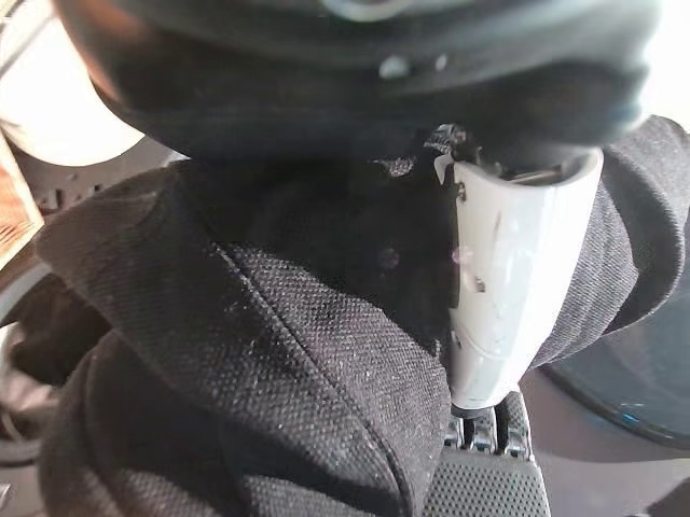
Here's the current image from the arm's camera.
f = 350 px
What is the direct line distance between the surface at column 364, row 270 and the surface at column 223, row 326? A rough figure will do.
approx. 1 inch

What is the distance between the camera and the surface at column 223, row 326? A rough figure will do.
approx. 2 inches

What's the distance from my viewpoint to the surface at column 364, row 270? A rough figure will do.
approx. 3 inches

